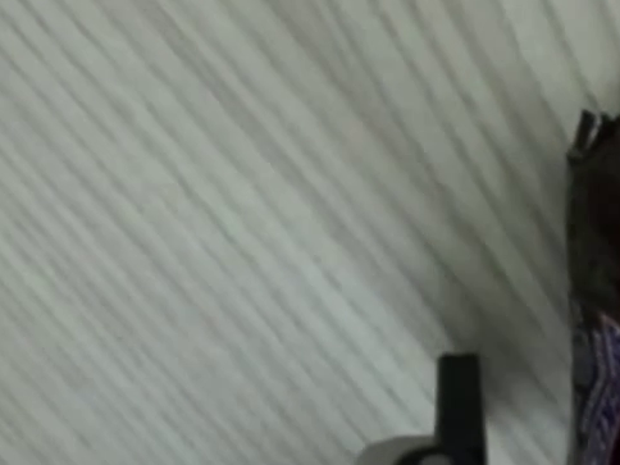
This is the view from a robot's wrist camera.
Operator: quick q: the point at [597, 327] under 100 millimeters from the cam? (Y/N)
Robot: N
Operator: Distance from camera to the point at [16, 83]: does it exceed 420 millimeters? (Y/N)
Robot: N
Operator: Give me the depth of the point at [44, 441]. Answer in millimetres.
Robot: 196 millimeters
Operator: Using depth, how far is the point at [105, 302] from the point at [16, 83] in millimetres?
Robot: 43 millimeters
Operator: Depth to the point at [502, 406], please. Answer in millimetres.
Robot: 173 millimeters
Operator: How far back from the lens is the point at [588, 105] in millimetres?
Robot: 160 millimeters
